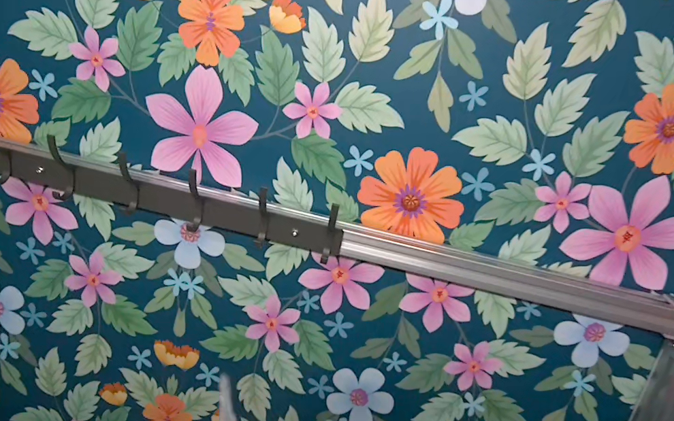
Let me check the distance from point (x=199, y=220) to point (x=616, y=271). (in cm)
46.0
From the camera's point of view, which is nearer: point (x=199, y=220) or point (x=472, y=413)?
point (x=199, y=220)
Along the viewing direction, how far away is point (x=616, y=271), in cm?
50.6
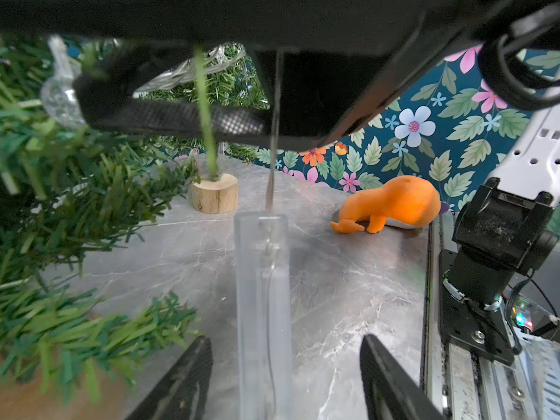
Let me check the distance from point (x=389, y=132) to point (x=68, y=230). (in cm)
65.3
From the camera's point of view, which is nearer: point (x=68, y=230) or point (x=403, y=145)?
point (x=68, y=230)
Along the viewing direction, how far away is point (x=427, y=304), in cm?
33.4
